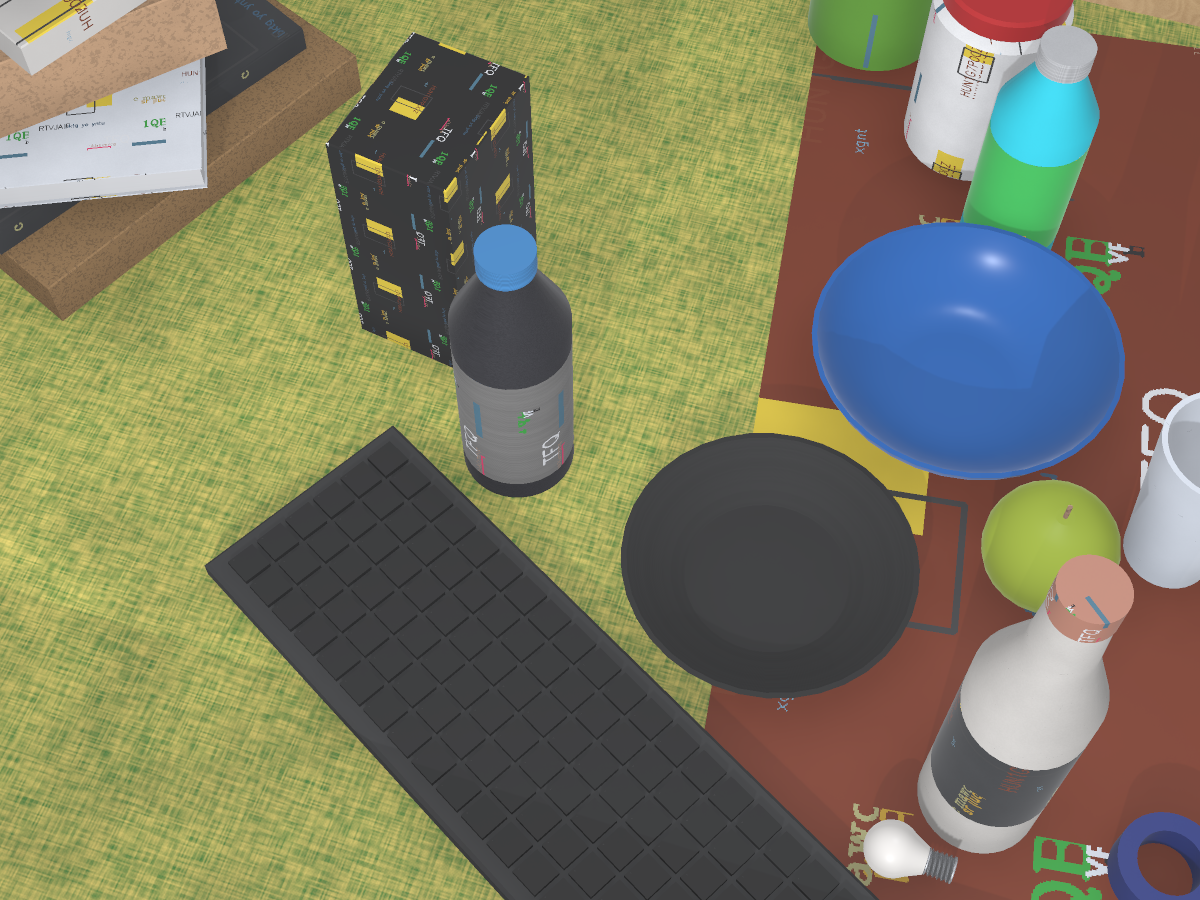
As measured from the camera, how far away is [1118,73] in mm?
1104

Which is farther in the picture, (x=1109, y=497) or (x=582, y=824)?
(x=1109, y=497)

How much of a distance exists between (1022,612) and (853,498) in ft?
0.35

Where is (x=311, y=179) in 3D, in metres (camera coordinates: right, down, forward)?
(-0.181, -0.169, 1.054)

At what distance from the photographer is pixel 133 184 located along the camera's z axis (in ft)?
3.21

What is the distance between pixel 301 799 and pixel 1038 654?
0.38m

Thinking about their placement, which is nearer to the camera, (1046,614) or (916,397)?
(1046,614)

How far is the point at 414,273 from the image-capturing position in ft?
3.00

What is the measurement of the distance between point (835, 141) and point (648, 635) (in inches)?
14.91

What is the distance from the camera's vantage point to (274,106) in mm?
1042

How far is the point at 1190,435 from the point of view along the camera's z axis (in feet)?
2.85

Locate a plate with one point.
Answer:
[770,565]

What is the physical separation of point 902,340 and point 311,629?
0.38m

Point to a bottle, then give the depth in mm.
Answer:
(1025, 711), 703 mm

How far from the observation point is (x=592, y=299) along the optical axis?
1006 millimetres

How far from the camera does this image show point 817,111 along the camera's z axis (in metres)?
1.08

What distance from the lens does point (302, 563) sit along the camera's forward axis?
89.4cm

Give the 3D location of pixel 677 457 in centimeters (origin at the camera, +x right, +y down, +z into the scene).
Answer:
(4.2, 0.4, 92.1)
